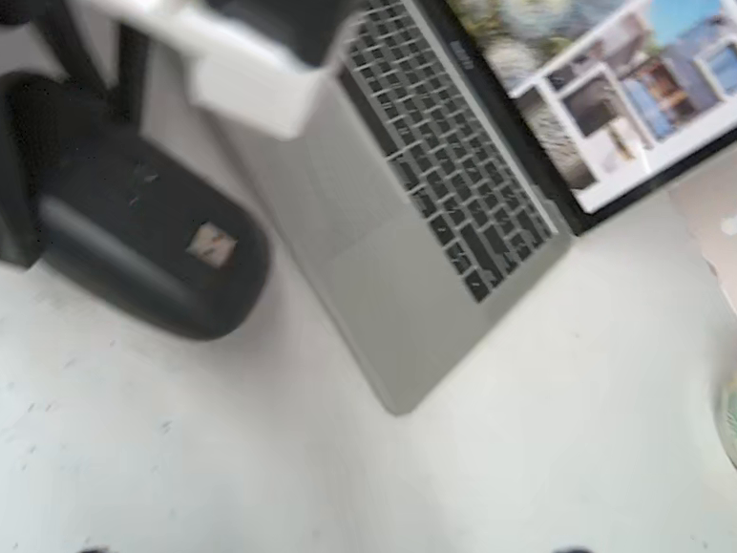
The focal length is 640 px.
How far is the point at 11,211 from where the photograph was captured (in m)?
0.172

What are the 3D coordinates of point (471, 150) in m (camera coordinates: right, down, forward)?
(0.072, -0.086, 0.456)

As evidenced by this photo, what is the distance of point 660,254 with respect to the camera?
0.556m

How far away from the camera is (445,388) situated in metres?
0.371

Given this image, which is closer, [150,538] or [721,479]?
[150,538]

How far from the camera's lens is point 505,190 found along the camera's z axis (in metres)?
0.460

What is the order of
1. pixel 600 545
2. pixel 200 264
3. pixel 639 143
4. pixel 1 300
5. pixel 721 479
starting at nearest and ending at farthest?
pixel 200 264 → pixel 1 300 → pixel 600 545 → pixel 639 143 → pixel 721 479

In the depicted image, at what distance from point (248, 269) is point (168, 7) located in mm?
105

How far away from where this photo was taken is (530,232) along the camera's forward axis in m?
0.458

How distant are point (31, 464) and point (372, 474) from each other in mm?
155

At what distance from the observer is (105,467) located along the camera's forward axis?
0.256 m

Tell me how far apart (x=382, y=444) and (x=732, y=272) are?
458 millimetres

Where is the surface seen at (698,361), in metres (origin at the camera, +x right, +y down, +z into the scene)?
(0.260, 0.059, 0.531)

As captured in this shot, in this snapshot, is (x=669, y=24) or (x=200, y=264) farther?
(x=669, y=24)

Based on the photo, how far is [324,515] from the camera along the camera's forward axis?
0.303 metres

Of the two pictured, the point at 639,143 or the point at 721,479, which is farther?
the point at 721,479

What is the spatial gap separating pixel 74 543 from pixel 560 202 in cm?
37.0

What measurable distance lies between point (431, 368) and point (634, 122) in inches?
8.55

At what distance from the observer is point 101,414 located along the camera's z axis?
0.856ft

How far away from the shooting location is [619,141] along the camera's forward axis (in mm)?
446

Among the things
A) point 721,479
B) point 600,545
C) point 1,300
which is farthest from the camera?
point 721,479

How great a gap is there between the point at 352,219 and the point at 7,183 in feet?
0.732

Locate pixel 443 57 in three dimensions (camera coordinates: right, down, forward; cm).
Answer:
(5.6, -15.6, 47.6)
